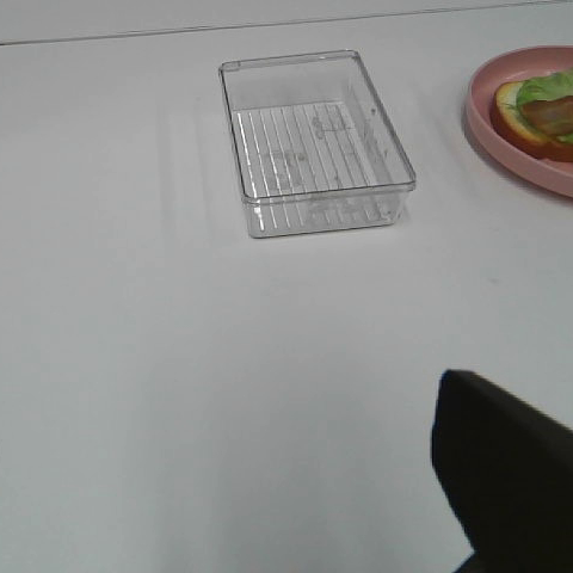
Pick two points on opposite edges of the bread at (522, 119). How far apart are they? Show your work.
True span ≈ 9.0 cm
Opposite edges: (496, 92), (561, 160)
Span in the image = sqrt((561 - 496)^2 + (160 - 92)^2) = 94 px
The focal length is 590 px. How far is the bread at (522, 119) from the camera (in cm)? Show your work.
Depth = focal length * true span / span in the image = 590 * 9.0 / 94 = 56.5 cm
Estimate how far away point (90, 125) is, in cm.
58.3
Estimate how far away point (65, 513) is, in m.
0.346
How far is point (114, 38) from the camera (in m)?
0.687
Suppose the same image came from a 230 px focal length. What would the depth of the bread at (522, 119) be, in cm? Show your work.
Depth = focal length * true span / span in the image = 230 * 9.0 / 94 = 22.0 cm
